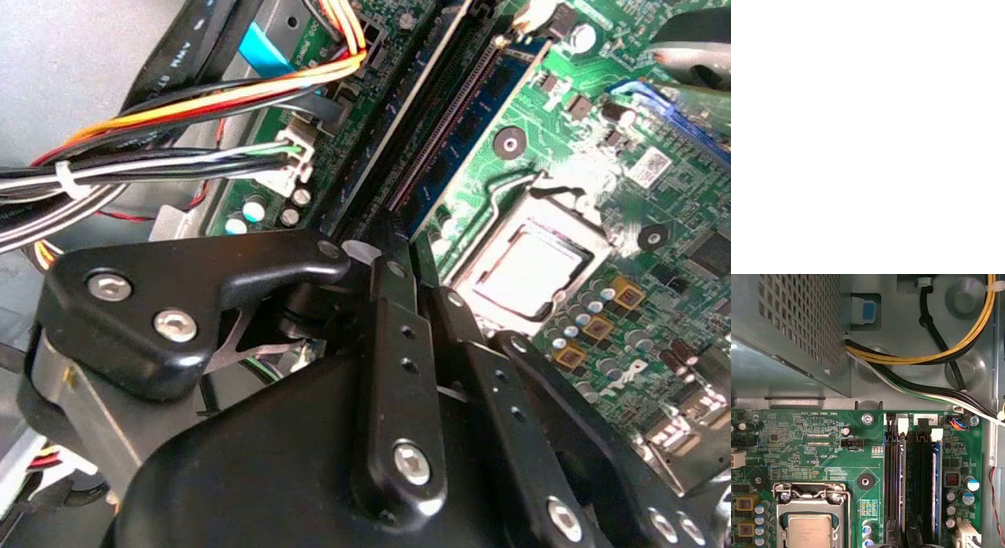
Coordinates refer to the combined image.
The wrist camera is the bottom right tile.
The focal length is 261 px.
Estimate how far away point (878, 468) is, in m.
0.179
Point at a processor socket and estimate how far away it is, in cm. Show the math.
Pixel: (811, 528)
Edge pixels: (786, 538), (831, 538)
Apparent size = 831 − 786 = 45 px
Real size ≈ 3.1 cm
Depth = focal length × real size / apparent size = 261 × 3.1 / 45 = 18.0 cm
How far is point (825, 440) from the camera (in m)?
0.179
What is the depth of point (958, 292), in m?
0.184
